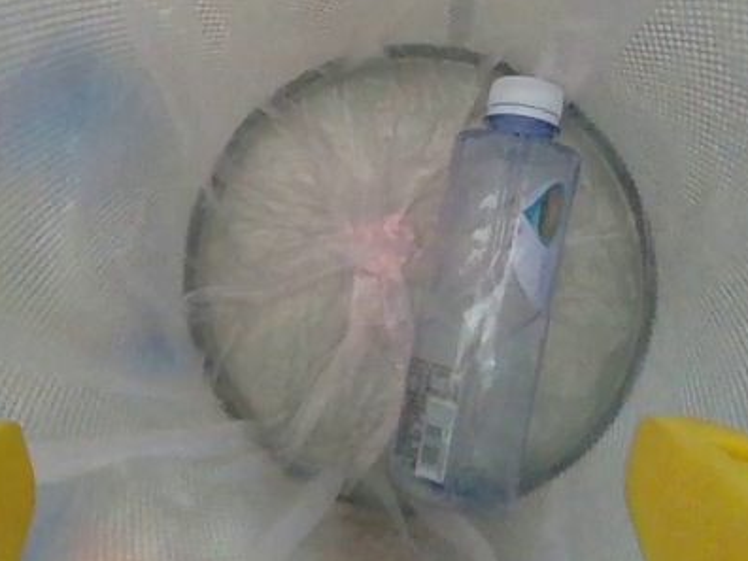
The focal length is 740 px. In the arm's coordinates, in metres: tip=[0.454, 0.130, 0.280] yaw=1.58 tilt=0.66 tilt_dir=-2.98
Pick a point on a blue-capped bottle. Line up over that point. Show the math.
Blue-capped bottle: pixel (484, 312)
Spot straight below the gripper: (392, 360)
Offset right in the picture ≈ 0.040 m
Offset up in the picture ≈ 0.021 m
Picture right, in the arm's axes = (cos(yaw), sin(yaw)) = (cos(1.58), sin(1.58)) = (-0.009, 1.000)
Picture up, in the arm's axes = (-sin(yaw), cos(yaw)) = (-1.000, -0.009)
Move = offset right × picture right + offset up × picture up = 0.040 × (-0.009, 1.000) + 0.021 × (-1.000, -0.009) = (-0.021, 0.040) m
Goal = tip + move = (0.454, 0.130) + (-0.021, 0.040) = (0.433, 0.170) m
Length of the move = √((-0.021)² + 0.040²) = 0.045 m
Lined up already (within 0.02 m)? 0.045 ≥ 0.02, so no
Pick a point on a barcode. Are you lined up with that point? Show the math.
Barcode: pixel (439, 410)
Spot straight below the gripper: (392, 360)
Offset right in the picture ≈ 0.020 m
Offset up in the picture ≈ -0.018 m
Picture right, in the arm's axes = (cos(yaw), sin(yaw)) = (cos(1.58), sin(1.58)) = (-0.009, 1.000)
Picture up, in the arm's axes = (-sin(yaw), cos(yaw)) = (-1.000, -0.009)
Move = offset right × picture right + offset up × picture up = 0.020 × (-0.009, 1.000) + (-0.018) × (-1.000, -0.009) = (0.018, 0.020) m
Goal = tip + move = (0.454, 0.130) + (0.018, 0.020) = (0.472, 0.150) m
Length of the move = √(0.018² + 0.020²) = 0.027 m
Lined up (within 0.02 m)? 0.027 ≥ 0.02, so no
